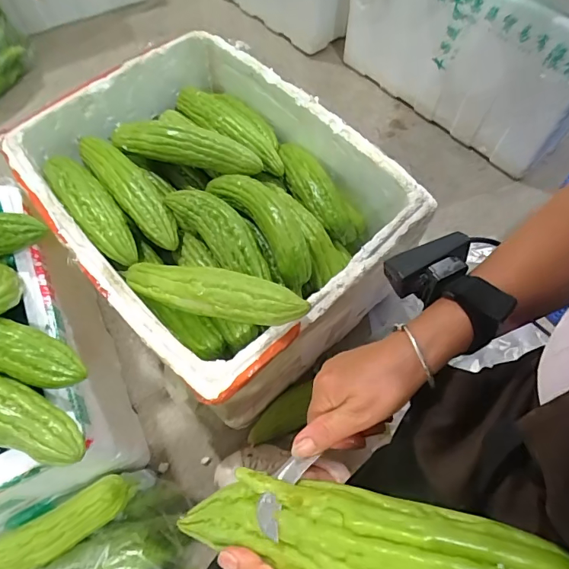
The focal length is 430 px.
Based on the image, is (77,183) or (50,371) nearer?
(50,371)

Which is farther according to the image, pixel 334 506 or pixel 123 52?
pixel 123 52

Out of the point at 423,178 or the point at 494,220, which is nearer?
the point at 494,220

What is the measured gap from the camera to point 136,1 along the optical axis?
1.671m

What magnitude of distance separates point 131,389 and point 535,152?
1034 mm

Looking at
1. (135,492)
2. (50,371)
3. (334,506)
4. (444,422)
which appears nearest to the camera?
(334,506)

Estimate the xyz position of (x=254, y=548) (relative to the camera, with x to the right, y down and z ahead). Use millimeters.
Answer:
(-20, 177, 293)

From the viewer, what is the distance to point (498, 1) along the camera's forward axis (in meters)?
0.887

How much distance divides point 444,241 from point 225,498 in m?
0.269

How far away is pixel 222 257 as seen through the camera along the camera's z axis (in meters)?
0.644

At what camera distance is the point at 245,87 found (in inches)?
34.78

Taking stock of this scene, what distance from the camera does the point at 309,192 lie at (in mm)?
746

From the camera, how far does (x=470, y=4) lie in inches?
36.46

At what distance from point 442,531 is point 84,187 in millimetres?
688

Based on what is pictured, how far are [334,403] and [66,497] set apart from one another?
20.26 inches

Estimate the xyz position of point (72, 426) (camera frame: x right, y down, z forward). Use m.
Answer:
(-0.230, 0.154, 0.470)

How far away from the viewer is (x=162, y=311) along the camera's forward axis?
65.9cm

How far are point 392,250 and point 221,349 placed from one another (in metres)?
0.296

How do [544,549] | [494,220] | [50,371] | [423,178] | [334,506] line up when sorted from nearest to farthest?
[544,549]
[334,506]
[50,371]
[494,220]
[423,178]

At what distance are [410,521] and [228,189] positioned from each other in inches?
22.74

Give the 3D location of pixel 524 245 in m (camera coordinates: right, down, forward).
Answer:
(0.188, -0.031, 0.339)

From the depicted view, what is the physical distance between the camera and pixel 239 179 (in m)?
0.708

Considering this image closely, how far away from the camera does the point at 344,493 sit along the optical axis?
0.288 m
